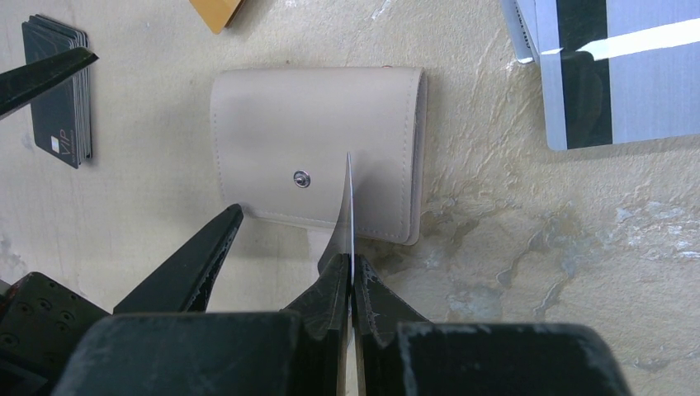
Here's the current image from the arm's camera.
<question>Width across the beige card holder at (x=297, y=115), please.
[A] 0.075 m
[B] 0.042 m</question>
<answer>A</answer>
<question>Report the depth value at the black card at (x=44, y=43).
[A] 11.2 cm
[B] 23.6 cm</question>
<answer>B</answer>
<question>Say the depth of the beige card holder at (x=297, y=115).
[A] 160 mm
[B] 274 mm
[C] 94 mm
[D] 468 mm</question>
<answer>A</answer>
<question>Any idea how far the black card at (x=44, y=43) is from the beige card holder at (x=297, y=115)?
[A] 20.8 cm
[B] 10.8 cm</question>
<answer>A</answer>
